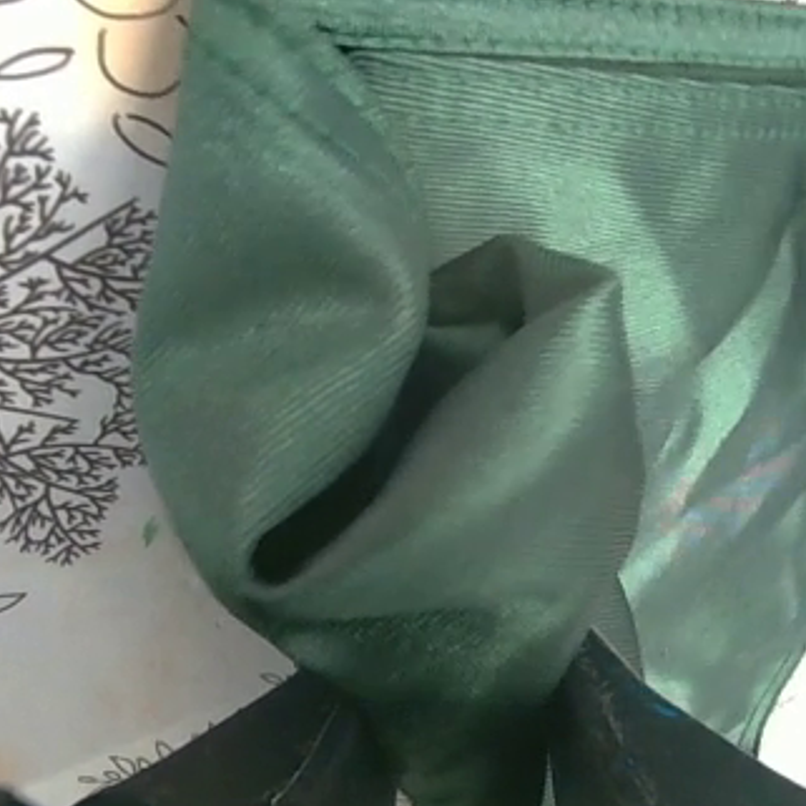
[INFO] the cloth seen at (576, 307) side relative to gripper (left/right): right
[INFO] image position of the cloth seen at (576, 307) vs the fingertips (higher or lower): higher
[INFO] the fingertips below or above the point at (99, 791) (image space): above
